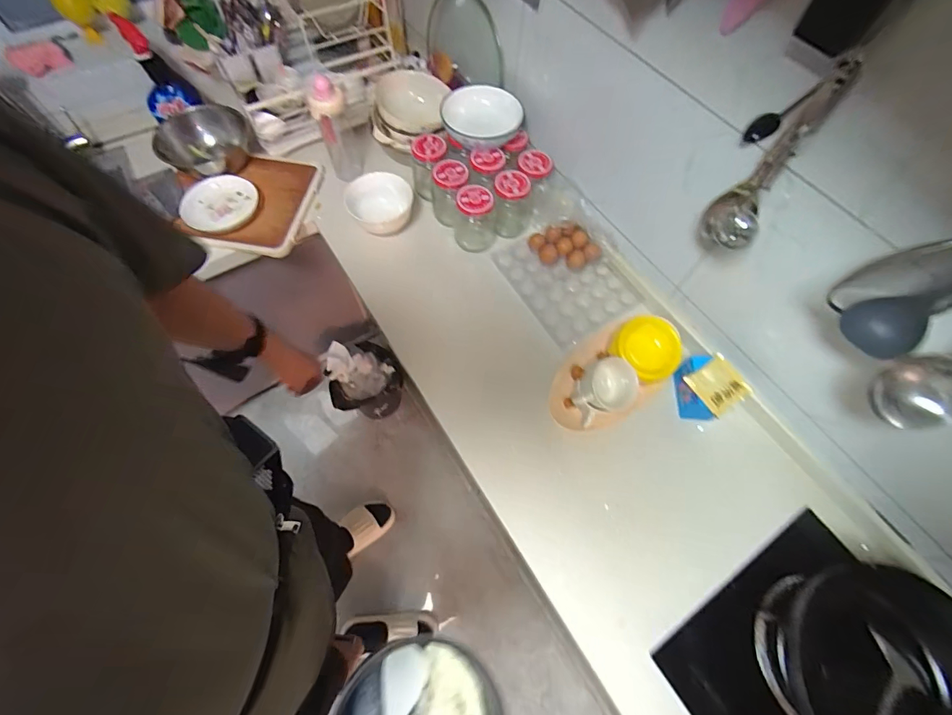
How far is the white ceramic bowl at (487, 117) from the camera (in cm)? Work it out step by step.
Endpoints: (440, 117), (524, 117)
True size ≈ 18.8 cm
Apparent size = 524 - 440 = 84 px
Focal length ≈ 410 px
Distance = focal length · true size / apparent size = 410 · 18.8 / 84 = 91.8 cm
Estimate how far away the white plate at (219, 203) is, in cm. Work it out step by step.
Endpoints: (179, 203), (259, 203)
True size ≈ 19.1 cm
Apparent size = 259 - 179 = 80 px
Distance = focal length · true size / apparent size = 410 · 19.1 / 80 = 97.9 cm
